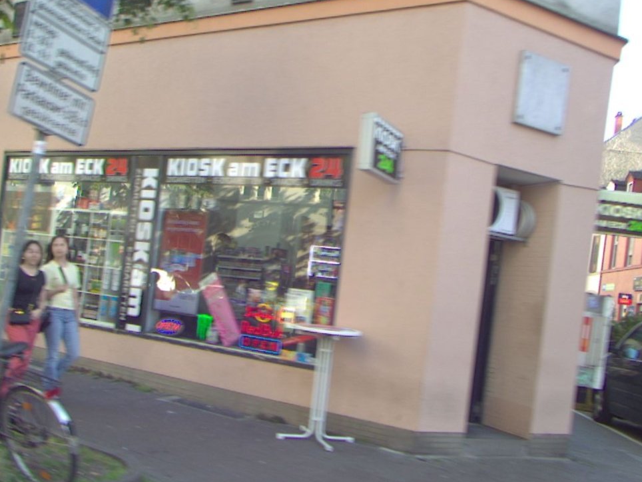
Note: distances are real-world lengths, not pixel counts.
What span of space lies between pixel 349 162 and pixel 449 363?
226 centimetres

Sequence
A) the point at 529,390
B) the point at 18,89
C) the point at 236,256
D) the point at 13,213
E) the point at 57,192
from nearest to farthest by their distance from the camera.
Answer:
the point at 18,89, the point at 529,390, the point at 57,192, the point at 13,213, the point at 236,256

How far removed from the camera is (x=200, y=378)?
7.60 metres

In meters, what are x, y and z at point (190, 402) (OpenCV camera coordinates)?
(-1.54, 1.81, 7.49)

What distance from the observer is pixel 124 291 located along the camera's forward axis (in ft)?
27.5

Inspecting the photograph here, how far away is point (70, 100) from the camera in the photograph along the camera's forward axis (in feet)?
13.3

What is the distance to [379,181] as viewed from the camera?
6867mm

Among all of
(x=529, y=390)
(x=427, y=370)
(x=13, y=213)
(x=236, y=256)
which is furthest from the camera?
(x=236, y=256)

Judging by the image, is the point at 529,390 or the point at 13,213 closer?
the point at 529,390

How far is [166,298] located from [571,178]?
487 centimetres

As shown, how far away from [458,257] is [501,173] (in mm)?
1197

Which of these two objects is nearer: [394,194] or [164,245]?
[394,194]

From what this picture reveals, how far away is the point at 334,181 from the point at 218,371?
2488mm

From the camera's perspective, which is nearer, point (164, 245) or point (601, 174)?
point (601, 174)

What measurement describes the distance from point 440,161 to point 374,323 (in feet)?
5.50

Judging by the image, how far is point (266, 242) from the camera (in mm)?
12727

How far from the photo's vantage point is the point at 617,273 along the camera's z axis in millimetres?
39330

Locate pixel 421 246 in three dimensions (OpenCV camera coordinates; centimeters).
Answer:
(98, 6, 659)

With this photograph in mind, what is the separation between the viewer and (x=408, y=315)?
656 cm

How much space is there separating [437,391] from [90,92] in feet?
13.7

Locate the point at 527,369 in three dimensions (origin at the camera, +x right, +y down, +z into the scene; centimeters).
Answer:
(227, 137, 732)

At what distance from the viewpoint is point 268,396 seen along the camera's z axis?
23.6 feet

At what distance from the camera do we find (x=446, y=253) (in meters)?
6.54
